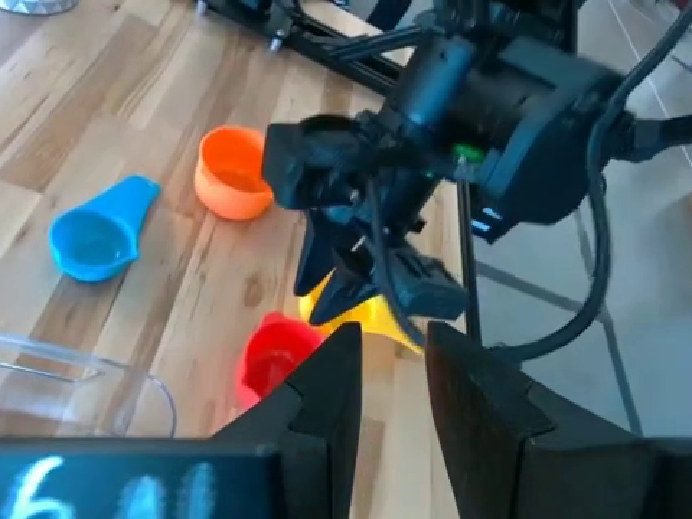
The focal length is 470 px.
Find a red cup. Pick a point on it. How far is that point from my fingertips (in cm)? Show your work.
Where the fingertips would meet: at (399, 345), depth ~ 11.0 cm
Red cup: at (284, 340), depth ~ 41.2 cm
Forward = object depth - fingertip depth = 41.2 - 11.0 = 30.2 cm
Right of the fingertips ~ -7.3 cm
Down from the fingertips ~ 4.9 cm
Total distance = sqrt(forward**2 + right**2 + down**2) = sqrt(30.2**2 + (-7.3)**2 + 4.9**2) = 31.5 cm
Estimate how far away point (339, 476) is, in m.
0.07
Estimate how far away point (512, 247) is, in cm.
221.1
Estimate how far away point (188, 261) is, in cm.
43.3
